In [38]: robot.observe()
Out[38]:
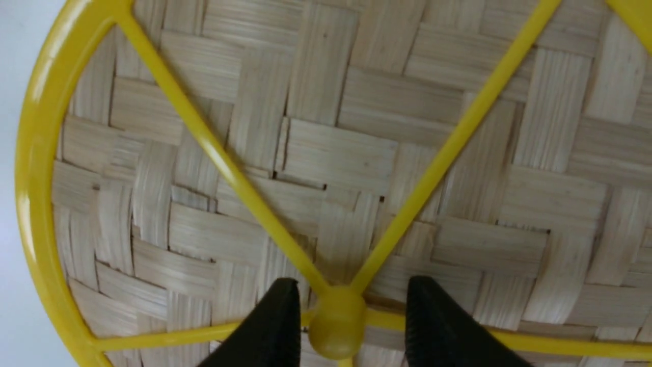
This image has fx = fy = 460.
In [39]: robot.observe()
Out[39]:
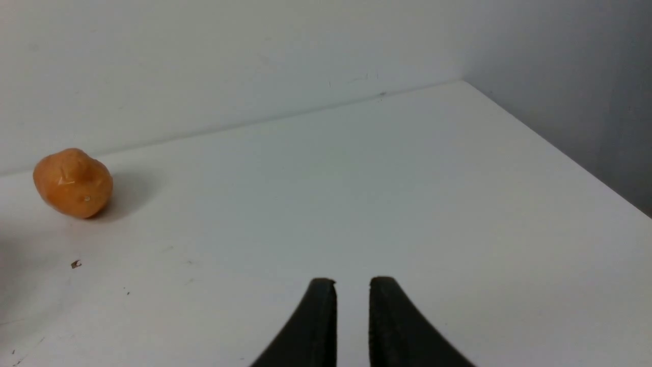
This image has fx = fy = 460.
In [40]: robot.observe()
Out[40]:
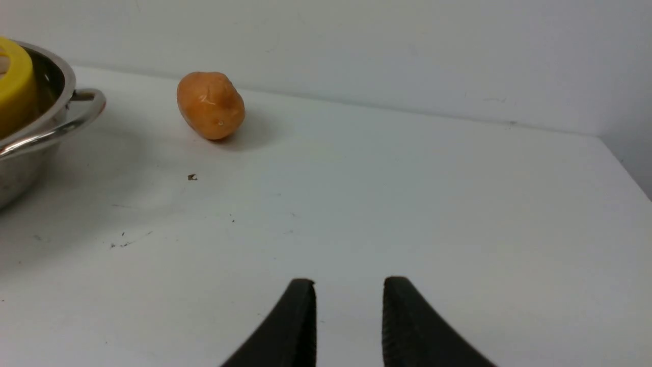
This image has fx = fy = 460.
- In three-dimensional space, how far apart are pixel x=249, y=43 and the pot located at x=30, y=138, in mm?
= 317
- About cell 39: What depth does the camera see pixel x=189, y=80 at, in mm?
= 547
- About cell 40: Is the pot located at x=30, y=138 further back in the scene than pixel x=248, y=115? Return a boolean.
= False
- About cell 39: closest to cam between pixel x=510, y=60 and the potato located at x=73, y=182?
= potato located at x=73, y=182
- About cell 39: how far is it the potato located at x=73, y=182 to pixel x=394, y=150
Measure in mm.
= 308
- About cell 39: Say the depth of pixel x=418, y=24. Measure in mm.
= 564
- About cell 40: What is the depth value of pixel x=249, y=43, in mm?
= 570
